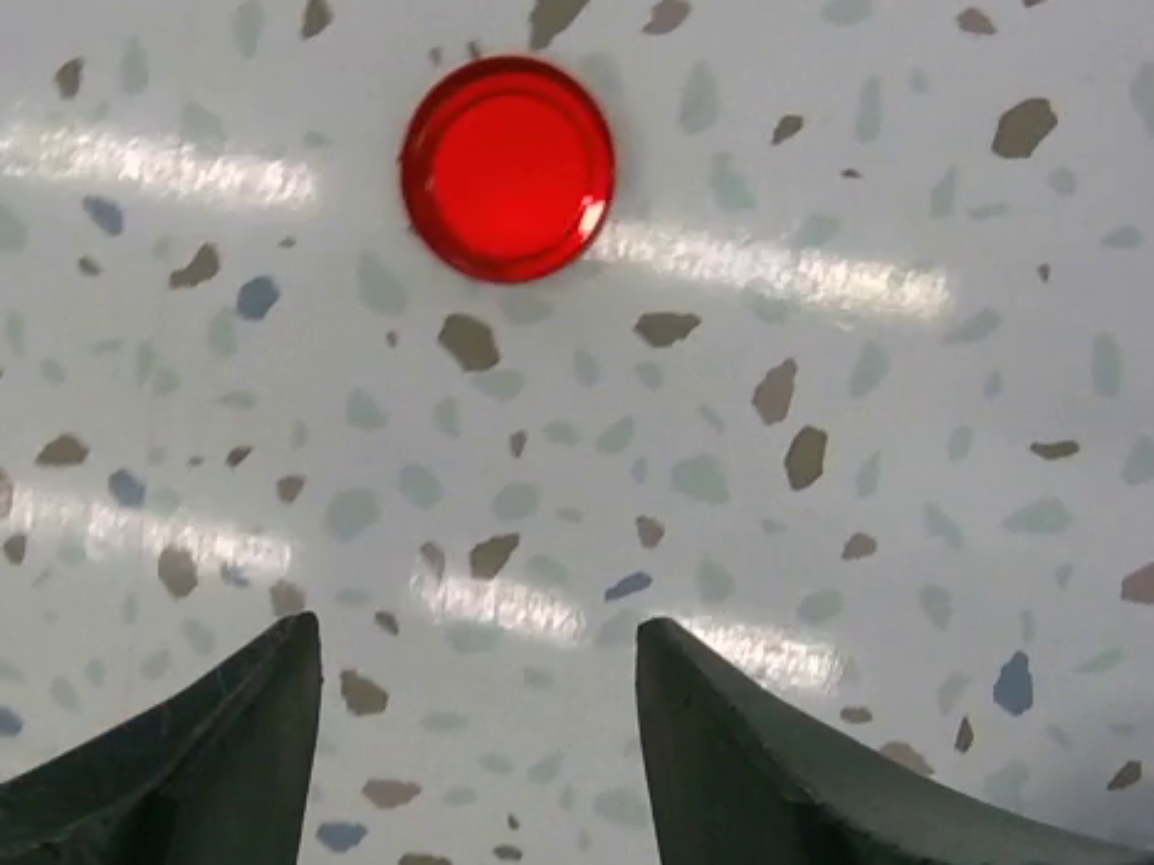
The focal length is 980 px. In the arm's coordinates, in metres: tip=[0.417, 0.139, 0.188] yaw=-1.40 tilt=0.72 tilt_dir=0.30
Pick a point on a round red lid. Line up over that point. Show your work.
Round red lid: pixel (505, 161)
Going straight down, the gripper lands at: (537, 490)
Gap right in the picture ≈ -0.011 m
Gap up in the picture ≈ 0.101 m
Picture right, in the arm's axes = (cos(yaw), sin(yaw)) = (cos(-1.40), sin(-1.40)) = (0.170, -0.985)
Picture up, in the arm's axes = (-sin(yaw), cos(yaw)) = (0.985, 0.170)
Move = gap right × picture right + gap up × picture up = -0.011 × (0.170, -0.985) + 0.101 × (0.985, 0.170) = (0.098, 0.028) m
Goal = tip + move = (0.417, 0.139) + (0.098, 0.028) = (0.515, 0.167) m
Distance to move = √(0.098² + 0.028²) = 0.102 m
Already lined up (within 0.02 m)? 0.102 ≥ 0.02, so no
